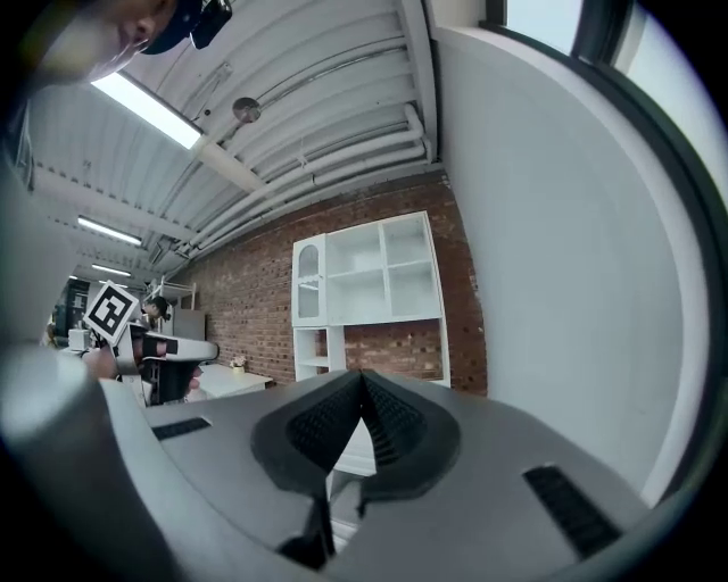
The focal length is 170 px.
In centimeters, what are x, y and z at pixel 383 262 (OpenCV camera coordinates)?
(10.8, -16.0, 101.5)

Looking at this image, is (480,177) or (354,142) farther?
(354,142)

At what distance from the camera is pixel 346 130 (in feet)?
4.019

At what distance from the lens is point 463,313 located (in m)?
1.097

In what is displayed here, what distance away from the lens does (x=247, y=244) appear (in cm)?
195.3

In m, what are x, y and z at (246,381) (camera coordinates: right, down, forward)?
(-1.142, 0.887, 1.336)

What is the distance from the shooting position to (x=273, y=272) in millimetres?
1705

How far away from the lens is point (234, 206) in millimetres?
1486

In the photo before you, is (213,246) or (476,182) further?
(213,246)

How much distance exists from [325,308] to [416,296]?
0.608m

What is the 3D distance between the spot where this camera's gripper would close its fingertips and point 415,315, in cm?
85.2

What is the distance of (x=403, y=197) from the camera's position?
1.377 meters

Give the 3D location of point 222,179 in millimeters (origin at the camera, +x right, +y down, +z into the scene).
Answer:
(-1656, -1270, 1442)

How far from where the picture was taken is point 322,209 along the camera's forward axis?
1.635 m

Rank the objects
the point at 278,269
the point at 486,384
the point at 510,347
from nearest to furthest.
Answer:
the point at 510,347 < the point at 486,384 < the point at 278,269

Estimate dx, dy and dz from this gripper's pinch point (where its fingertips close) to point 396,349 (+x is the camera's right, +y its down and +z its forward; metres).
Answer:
(0.229, 0.389, 1.095)

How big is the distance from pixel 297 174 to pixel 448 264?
4.659 ft

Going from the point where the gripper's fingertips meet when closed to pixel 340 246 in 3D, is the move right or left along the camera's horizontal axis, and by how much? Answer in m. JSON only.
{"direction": "left", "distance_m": 0.190}

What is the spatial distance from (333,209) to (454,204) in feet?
3.596

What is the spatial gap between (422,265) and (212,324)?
285.1 cm

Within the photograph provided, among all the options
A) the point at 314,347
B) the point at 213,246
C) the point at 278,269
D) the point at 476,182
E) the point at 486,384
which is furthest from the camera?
the point at 213,246

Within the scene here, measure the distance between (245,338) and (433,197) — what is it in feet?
7.907

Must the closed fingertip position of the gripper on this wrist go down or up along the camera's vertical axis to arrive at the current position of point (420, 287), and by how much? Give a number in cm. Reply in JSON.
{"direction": "up", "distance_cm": 6.5}

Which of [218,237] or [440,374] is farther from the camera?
[218,237]

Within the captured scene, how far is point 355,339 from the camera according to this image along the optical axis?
1310 millimetres

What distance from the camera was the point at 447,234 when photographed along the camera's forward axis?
121.4 cm

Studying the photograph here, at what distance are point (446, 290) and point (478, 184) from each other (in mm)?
707
